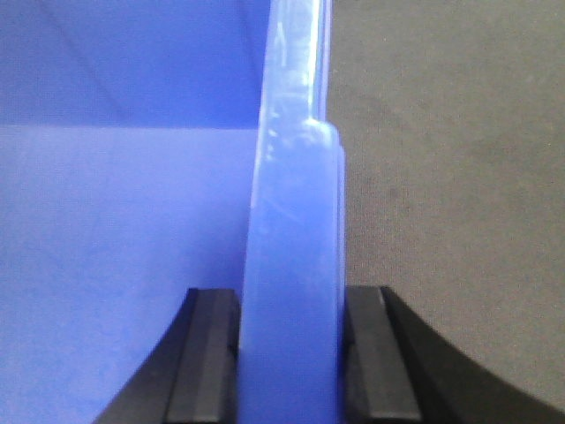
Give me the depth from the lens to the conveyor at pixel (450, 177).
0.519 m
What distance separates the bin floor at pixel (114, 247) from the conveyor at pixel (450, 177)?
0.389 m
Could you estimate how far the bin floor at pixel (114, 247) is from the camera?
0.291 m
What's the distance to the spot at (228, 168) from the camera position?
0.306 m
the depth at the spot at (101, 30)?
0.237 m
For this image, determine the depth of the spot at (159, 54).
0.253 m
